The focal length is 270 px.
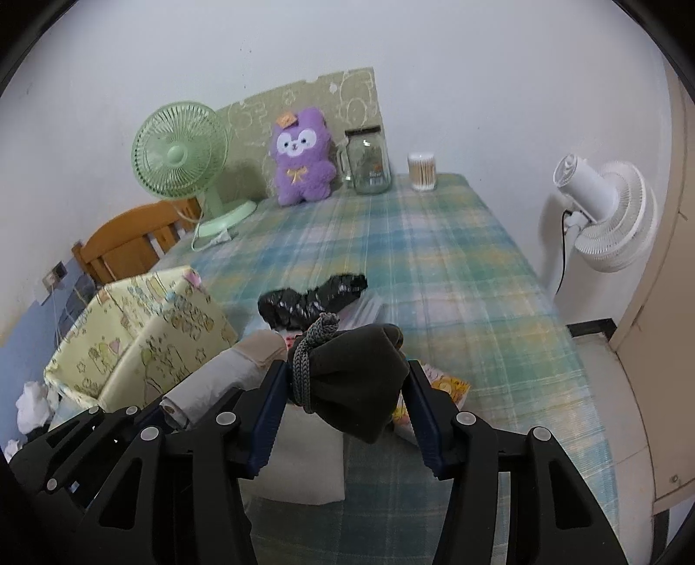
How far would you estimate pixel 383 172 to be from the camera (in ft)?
1.611

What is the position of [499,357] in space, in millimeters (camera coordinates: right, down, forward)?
(128, 49, 192)

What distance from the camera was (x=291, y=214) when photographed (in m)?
0.518

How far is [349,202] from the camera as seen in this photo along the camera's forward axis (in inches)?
19.83

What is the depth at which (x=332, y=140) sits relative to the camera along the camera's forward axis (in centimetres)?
53.2

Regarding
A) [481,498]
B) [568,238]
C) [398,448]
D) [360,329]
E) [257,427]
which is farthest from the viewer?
[568,238]

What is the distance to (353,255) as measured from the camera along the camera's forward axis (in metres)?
0.351

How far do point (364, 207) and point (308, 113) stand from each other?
0.900 ft

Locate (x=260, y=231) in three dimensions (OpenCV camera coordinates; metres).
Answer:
(-0.164, -0.130, 0.486)

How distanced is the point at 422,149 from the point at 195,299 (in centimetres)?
57.4

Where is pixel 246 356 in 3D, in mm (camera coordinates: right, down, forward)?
(-56, 32, 141)

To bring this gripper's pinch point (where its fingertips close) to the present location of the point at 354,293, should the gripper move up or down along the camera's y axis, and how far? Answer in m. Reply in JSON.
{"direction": "up", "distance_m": 0.042}

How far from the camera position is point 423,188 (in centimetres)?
48.9

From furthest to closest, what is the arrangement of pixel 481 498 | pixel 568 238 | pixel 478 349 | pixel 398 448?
pixel 568 238 → pixel 478 349 → pixel 398 448 → pixel 481 498

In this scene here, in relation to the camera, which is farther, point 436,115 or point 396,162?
point 396,162

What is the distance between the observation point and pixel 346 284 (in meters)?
0.229

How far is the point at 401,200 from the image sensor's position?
1.532ft

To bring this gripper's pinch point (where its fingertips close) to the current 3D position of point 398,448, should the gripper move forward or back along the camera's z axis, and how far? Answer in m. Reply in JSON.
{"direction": "forward", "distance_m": 0.031}

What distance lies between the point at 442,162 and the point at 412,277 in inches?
16.85

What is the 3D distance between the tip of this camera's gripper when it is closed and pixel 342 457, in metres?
0.080

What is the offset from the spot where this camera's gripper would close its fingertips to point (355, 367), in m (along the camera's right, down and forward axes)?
(0.003, -0.010, -0.026)

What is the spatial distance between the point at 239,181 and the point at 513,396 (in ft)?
2.434

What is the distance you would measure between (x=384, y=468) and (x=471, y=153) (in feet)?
2.144

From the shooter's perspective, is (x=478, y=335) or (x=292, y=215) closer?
(x=478, y=335)

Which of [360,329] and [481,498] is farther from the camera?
[360,329]

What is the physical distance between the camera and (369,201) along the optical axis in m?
0.491

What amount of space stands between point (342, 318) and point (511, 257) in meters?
0.229
